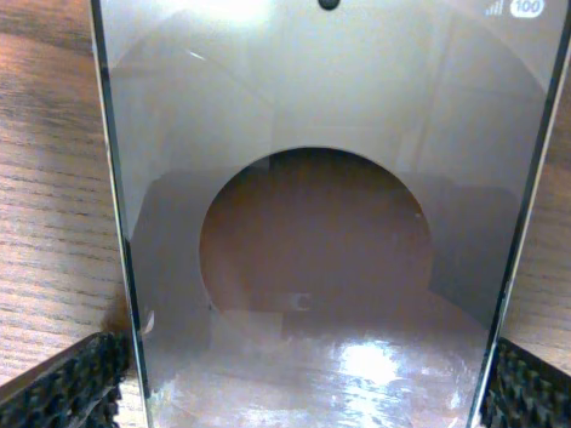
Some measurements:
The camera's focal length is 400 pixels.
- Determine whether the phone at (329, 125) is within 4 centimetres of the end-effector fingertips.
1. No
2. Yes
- 1
